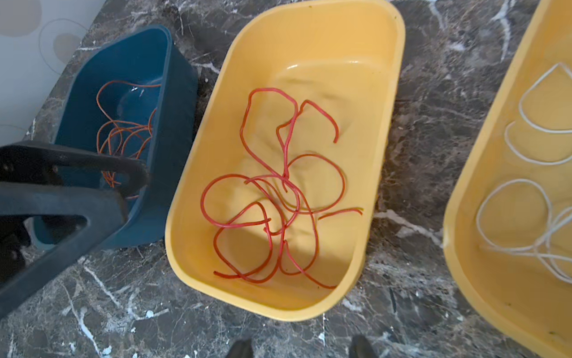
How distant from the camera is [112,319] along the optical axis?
0.325 m

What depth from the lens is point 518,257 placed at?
0.194 m

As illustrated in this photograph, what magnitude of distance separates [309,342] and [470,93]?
0.234m

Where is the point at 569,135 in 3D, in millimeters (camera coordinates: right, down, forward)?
(202, -29, 204)

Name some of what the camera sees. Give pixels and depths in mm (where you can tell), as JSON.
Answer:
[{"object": "orange cable", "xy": [121, 129]}, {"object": "blue tray", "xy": [177, 68], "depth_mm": 346}]

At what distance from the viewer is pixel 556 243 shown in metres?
0.188

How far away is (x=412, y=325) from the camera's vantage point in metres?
0.210

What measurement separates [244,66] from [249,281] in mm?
193

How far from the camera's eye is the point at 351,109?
0.939ft

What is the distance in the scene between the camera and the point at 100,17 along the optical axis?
0.588 meters

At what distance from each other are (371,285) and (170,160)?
22.2 centimetres

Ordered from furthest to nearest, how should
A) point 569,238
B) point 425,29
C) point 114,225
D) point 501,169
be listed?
point 425,29
point 501,169
point 569,238
point 114,225

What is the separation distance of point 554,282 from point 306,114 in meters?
0.229

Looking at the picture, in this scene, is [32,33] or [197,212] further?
[32,33]

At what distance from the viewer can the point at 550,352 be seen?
129 mm

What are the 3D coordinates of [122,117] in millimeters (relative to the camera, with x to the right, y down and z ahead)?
(-228, -80, 434)

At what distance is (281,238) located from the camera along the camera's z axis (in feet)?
0.878

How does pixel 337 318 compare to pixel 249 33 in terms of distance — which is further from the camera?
pixel 249 33
